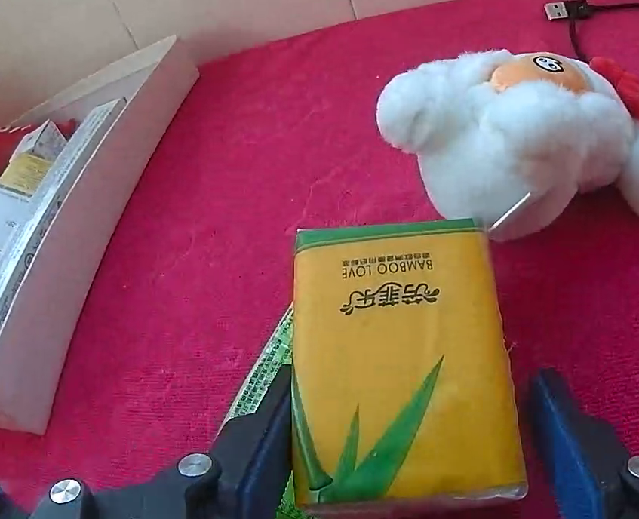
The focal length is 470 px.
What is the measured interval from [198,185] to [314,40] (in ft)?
0.517

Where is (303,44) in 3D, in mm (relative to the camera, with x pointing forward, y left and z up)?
(327, 18, 162)

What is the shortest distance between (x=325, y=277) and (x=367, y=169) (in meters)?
0.098

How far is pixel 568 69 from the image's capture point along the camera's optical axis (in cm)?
11.3

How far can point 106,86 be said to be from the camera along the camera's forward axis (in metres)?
0.378

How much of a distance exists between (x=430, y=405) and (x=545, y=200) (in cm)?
6.3

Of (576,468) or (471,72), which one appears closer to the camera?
(576,468)

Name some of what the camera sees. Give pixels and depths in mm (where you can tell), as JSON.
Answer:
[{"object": "white cardboard box", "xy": [68, 256], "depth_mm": 216}, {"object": "yellow tissue pack", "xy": [400, 361], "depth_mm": 98}, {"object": "white plush toy", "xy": [536, 135], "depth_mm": 96}, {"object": "green snack wrapper", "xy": [265, 369]}]

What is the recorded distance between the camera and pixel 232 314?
178 mm

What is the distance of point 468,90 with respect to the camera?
118 mm

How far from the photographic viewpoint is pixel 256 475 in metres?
0.081

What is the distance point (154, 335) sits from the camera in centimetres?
18.9

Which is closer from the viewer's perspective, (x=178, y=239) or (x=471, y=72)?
(x=471, y=72)

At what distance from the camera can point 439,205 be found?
0.131m

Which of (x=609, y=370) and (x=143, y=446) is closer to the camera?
(x=609, y=370)

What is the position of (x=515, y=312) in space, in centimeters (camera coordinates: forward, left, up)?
(13.2, -5.9, -1.6)

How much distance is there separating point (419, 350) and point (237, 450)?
0.044 m

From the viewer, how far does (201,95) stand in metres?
0.332
